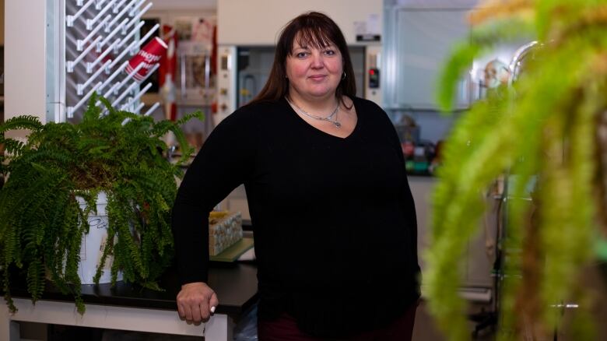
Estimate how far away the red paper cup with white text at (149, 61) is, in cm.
234.8
